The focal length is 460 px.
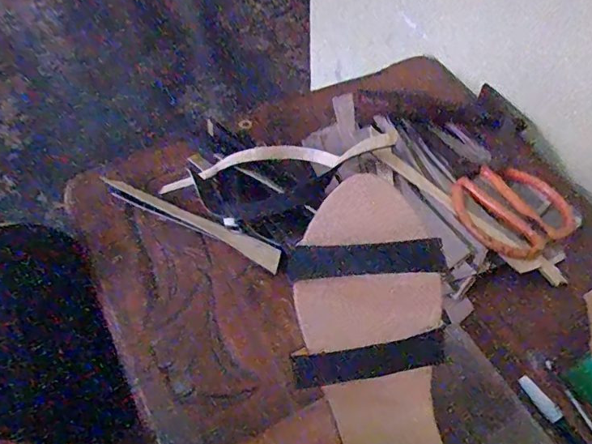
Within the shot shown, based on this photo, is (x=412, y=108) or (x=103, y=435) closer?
(x=103, y=435)

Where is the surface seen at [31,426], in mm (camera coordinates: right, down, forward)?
(-184, 143, 327)

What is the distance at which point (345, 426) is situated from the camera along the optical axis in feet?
0.802

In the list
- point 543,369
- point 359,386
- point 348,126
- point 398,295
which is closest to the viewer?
point 359,386

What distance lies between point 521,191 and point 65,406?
0.422 m

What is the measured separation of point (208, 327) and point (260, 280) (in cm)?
5.7

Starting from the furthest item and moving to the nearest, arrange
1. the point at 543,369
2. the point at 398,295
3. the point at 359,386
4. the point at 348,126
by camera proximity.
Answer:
the point at 348,126 > the point at 543,369 > the point at 398,295 > the point at 359,386

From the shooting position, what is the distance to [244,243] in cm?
40.1

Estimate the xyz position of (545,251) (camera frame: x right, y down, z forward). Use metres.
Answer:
(0.214, 0.025, 0.377)

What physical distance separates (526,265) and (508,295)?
3.0cm

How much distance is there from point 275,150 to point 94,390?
0.808 feet

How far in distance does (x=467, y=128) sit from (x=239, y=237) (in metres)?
0.277

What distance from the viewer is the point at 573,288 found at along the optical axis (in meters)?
0.362

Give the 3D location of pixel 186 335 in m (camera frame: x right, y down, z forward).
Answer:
(-0.088, 0.092, 0.375)

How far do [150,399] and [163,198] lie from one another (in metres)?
0.176

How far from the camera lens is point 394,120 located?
483 millimetres

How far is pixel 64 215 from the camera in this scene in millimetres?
352

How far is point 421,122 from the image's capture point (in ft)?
1.604

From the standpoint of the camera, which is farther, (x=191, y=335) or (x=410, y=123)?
(x=410, y=123)

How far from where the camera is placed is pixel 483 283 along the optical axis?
369mm

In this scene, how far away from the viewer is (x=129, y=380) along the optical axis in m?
0.357

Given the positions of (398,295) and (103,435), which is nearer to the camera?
(398,295)

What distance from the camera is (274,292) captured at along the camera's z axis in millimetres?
389
